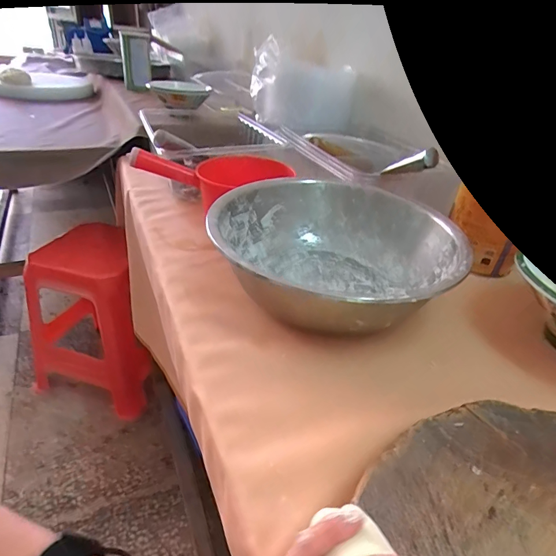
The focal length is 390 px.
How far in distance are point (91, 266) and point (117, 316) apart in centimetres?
16.5

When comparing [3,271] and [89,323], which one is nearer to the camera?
[3,271]

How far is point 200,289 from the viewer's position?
54.4 centimetres

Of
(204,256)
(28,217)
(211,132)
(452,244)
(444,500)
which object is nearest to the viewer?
(444,500)

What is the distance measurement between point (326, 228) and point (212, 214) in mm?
237

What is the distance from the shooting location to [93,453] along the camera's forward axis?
108.8 centimetres

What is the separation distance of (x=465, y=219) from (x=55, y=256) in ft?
3.154

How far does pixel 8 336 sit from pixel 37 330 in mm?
336

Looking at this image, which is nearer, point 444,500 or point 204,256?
point 444,500

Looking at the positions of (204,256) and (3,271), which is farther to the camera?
(3,271)

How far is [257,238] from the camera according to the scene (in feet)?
2.084

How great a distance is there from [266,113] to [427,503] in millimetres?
965

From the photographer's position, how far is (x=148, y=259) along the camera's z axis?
0.632 m

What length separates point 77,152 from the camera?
1.079 metres

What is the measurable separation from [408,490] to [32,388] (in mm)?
1321

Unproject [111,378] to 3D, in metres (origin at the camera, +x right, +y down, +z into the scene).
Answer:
(-0.516, 0.312, 1.200)

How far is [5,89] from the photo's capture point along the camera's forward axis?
1.476 m

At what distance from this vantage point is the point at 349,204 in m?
0.670

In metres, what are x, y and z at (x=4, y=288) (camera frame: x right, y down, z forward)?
(-1.133, 0.042, 1.599)

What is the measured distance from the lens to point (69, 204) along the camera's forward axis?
2274mm

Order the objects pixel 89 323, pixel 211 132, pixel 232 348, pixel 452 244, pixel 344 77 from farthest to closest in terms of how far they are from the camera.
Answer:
pixel 89 323
pixel 211 132
pixel 344 77
pixel 452 244
pixel 232 348

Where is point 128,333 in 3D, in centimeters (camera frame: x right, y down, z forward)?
(-43.0, 15.9, 111.2)

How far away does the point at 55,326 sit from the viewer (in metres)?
1.271
